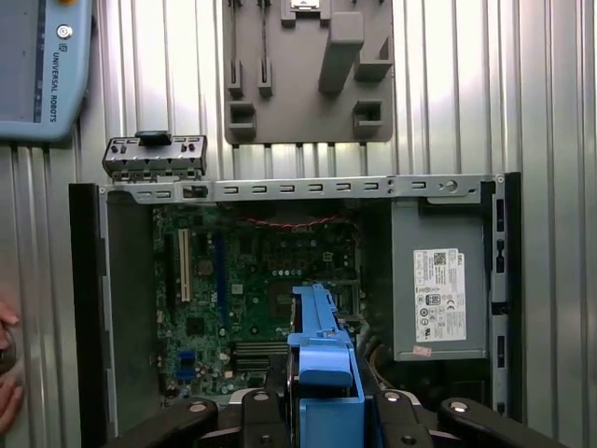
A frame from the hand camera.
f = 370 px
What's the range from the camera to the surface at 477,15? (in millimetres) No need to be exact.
462mm

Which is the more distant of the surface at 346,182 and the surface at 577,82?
the surface at 577,82

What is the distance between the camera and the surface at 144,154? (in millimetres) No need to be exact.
328mm

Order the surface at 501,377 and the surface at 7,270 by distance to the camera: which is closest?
the surface at 501,377

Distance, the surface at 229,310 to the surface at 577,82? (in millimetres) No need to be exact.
524mm

